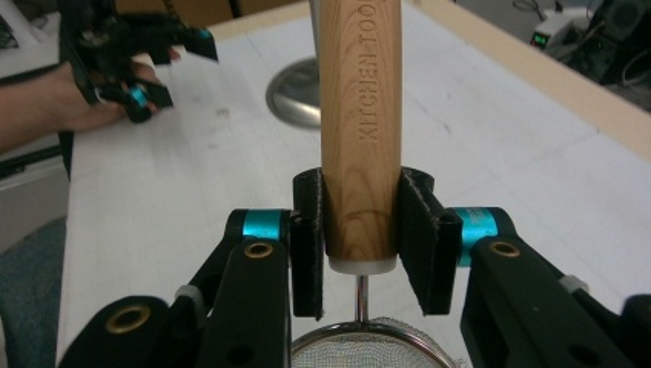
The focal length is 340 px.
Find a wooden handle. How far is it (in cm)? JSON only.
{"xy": [360, 49], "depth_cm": 9.1}
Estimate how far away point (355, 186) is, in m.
0.093
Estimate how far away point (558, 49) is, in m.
1.457
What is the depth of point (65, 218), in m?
0.408
